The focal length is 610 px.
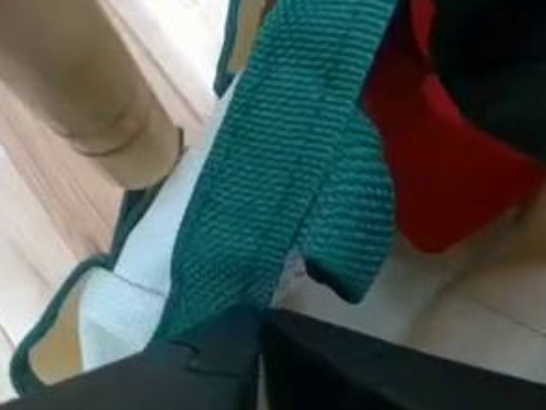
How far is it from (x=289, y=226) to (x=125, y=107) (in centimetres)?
3.1

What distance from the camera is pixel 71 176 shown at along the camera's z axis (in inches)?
9.86

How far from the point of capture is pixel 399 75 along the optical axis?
142 millimetres

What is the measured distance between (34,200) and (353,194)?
7.55 inches

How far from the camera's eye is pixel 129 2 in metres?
0.259

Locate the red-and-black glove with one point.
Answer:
[502, 79]

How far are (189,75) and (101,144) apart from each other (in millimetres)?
169

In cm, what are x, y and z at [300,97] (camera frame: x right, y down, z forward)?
(0.4, -1.6, 9.5)

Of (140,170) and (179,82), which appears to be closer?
(140,170)

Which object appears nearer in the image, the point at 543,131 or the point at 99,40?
the point at 99,40

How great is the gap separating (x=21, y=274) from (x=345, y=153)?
195 mm

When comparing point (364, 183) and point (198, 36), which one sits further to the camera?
point (198, 36)

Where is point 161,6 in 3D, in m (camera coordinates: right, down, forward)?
(-0.048, -0.085, 0.257)

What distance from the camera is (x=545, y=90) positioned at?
11.4cm

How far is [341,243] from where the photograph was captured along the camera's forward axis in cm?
9.7

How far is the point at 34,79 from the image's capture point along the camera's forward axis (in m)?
0.073

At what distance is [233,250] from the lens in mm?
95

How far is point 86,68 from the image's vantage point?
0.250 ft
